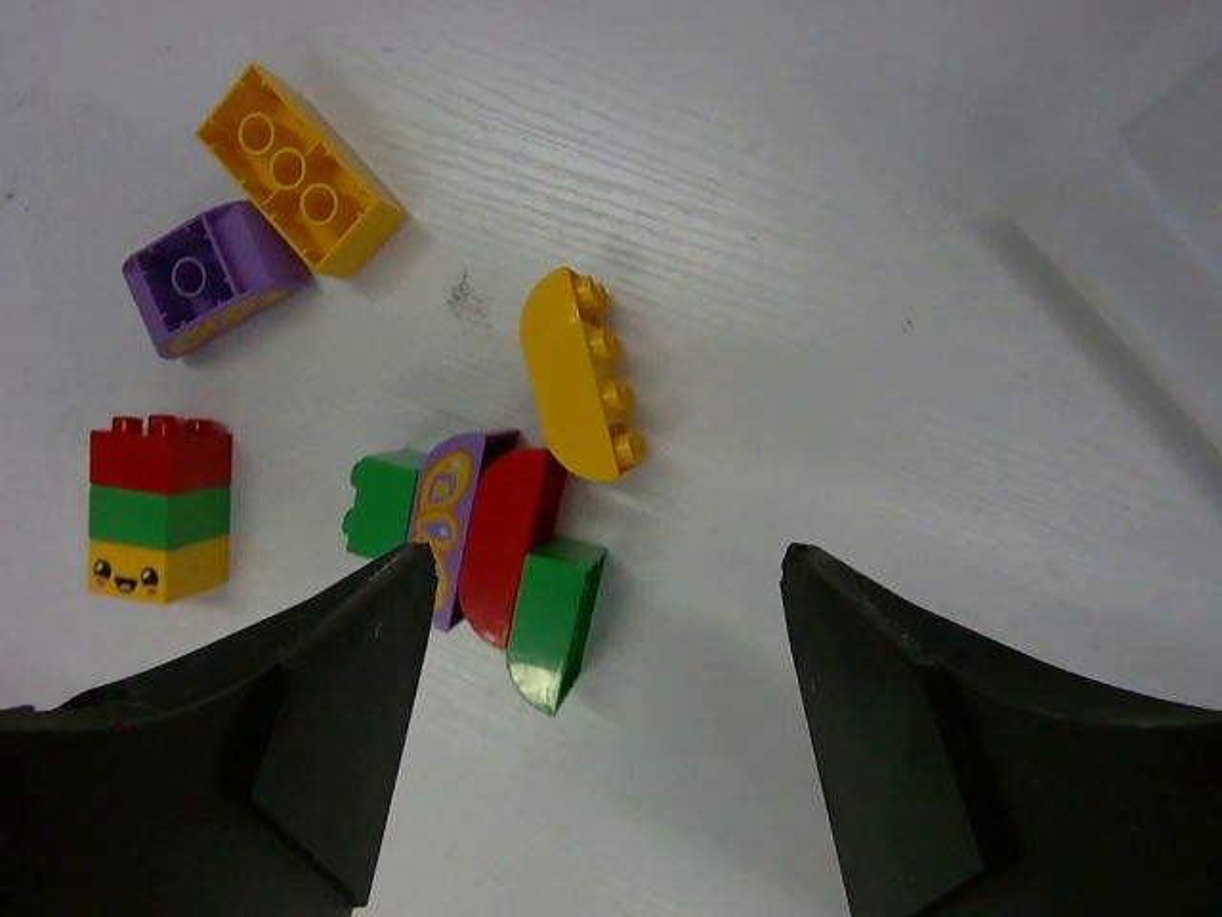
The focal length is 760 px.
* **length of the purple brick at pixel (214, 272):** 5.4 cm
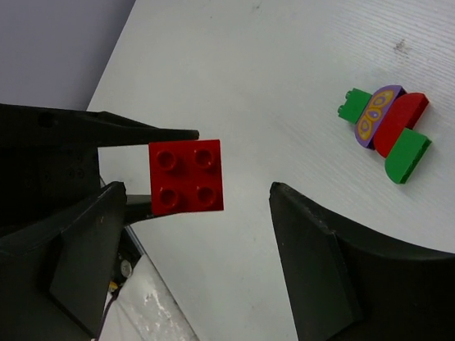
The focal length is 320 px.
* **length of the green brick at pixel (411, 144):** 4.6 cm
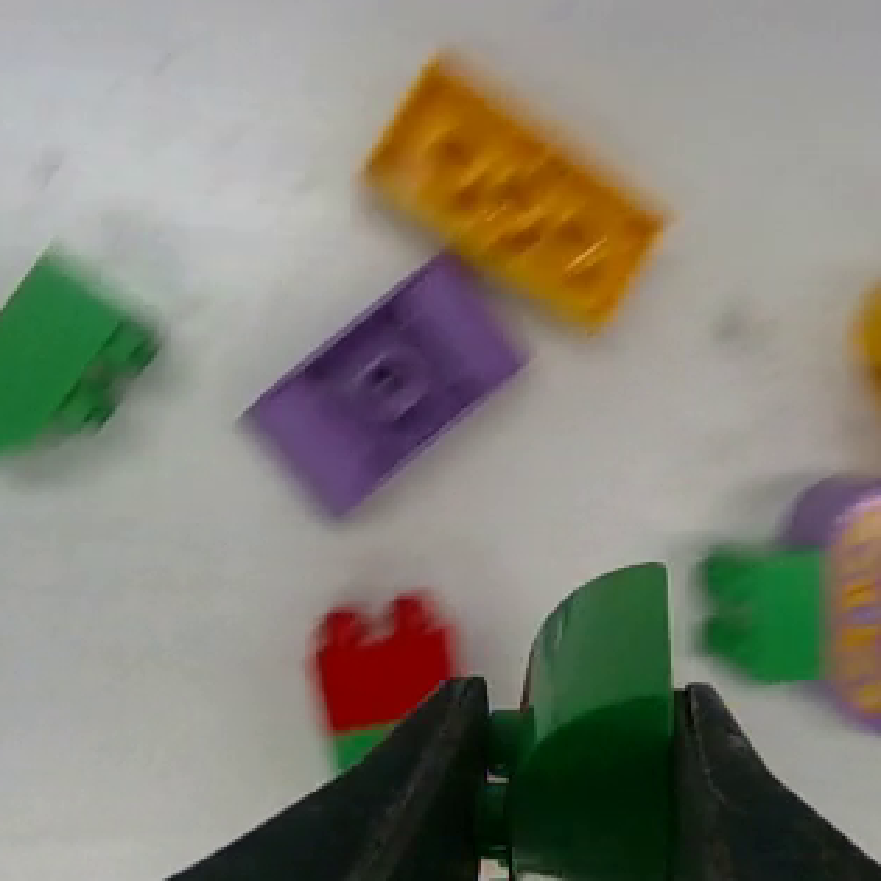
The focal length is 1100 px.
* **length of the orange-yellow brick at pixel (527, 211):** 6.2 cm
